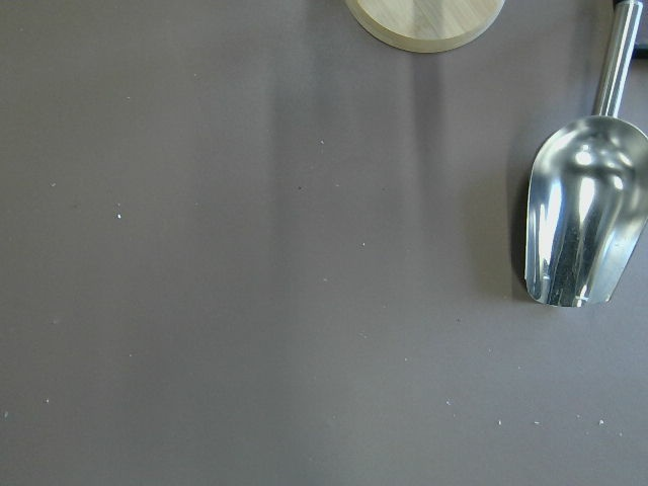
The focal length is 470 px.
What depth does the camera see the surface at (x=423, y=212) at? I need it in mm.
~389mm
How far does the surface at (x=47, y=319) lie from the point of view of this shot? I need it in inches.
~14.6in
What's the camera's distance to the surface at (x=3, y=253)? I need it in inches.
~14.9in
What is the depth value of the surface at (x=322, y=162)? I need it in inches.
~15.5in
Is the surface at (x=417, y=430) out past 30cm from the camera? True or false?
true
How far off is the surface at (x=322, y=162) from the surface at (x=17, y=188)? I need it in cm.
~25.3cm
